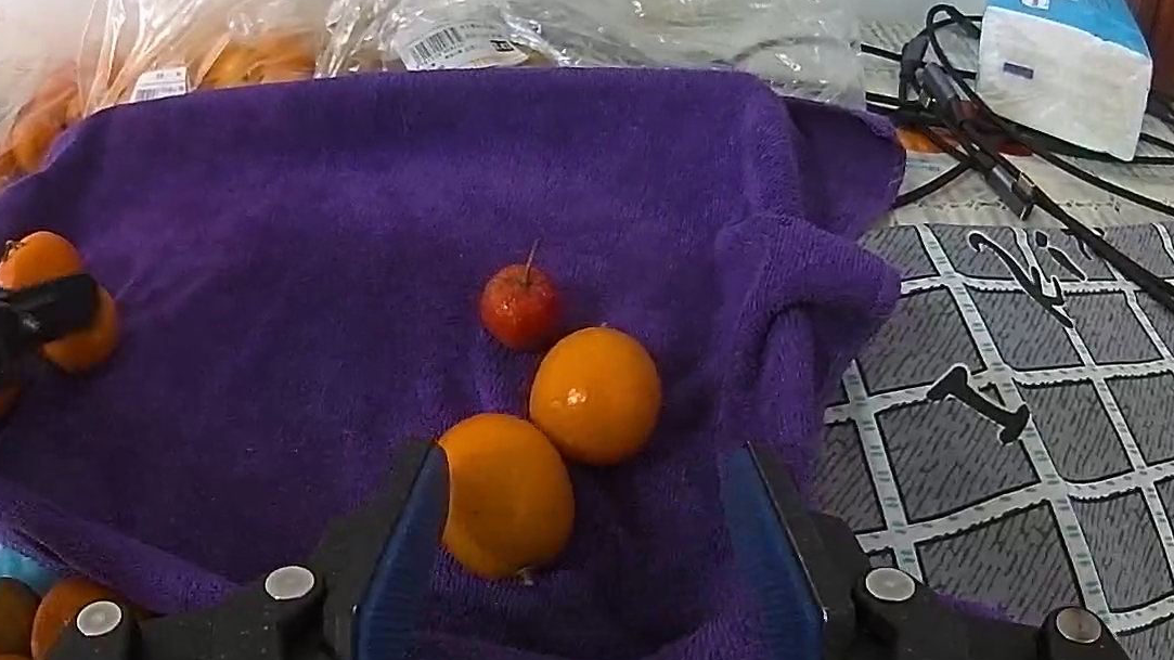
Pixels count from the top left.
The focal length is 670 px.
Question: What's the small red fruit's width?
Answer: 2.3 cm

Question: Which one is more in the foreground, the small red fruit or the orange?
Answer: The orange

